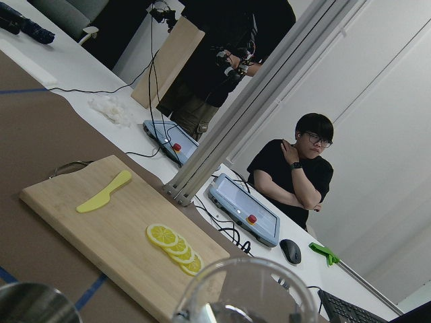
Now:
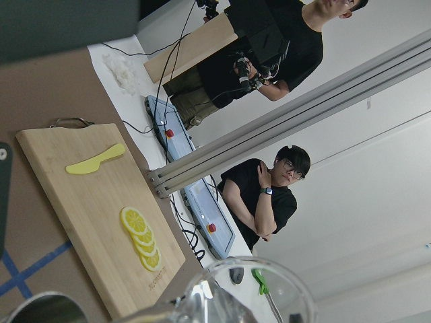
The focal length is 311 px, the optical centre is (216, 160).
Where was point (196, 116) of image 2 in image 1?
[200, 124]
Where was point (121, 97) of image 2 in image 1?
[119, 132]
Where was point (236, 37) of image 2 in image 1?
[203, 33]
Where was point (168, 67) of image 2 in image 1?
[152, 89]
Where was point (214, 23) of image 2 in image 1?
[176, 30]
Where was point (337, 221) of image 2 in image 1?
[380, 168]
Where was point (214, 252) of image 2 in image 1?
[263, 240]
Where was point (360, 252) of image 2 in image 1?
[418, 189]
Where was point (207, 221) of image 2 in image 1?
[245, 214]
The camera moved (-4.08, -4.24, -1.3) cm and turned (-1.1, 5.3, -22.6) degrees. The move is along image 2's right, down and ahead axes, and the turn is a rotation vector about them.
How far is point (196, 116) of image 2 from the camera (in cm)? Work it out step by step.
Match in image 1: (200, 124)
Lens distortion: small
Without the rotation = (200, 124) rotated by (1.1, -5.3, 22.6) degrees = (188, 109)
Shift in x = 188 - 196 = -8 px, too small to triangulate
Estimated depth ≈ 171.8 cm
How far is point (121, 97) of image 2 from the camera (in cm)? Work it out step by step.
Match in image 1: (119, 132)
Lens distortion: small
Without the rotation = (119, 132) rotated by (1.1, -5.3, 22.6) degrees = (107, 83)
Shift in x = 107 - 121 = -14 px
Pixels from centre = 107 - 216 = -109 px
Depth = (focal length · move right - pixels from centre · move ahead) / shift = (311 · (-4.08) - (-109) · (-1.3)) / (-14) = (-1268.88 - 141.7) / (-14) = -1410.58 / (-14) = 100.8 cm
